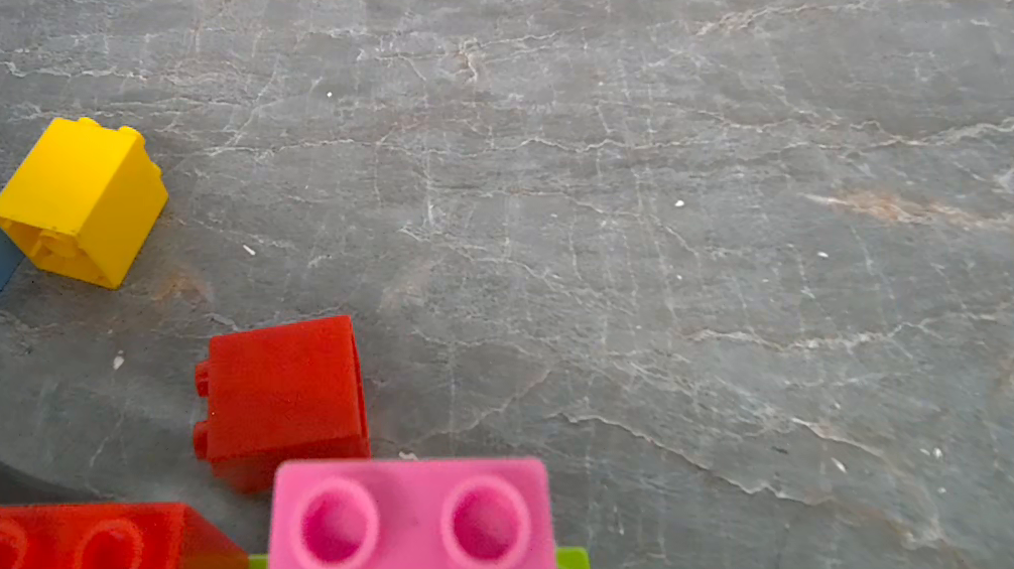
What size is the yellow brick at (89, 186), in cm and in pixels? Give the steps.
Physical size ≈ 5.2 cm
Edges: (42, 270), (123, 127)
Size in pixels = sqrt((123 - 42)^2 + (270 - 127)^2) = 164 px
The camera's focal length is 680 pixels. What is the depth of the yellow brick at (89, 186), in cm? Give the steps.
Depth = focal length * physical size / size in pixels = 680 * 5.2 / 164 = 21.6 cm
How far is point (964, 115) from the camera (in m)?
0.251
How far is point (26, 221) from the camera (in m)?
0.206
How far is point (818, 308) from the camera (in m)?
0.213
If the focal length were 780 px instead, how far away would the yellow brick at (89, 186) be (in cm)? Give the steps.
Depth = focal length * physical size / size in pixels = 780 * 5.2 / 164 = 24.7 cm
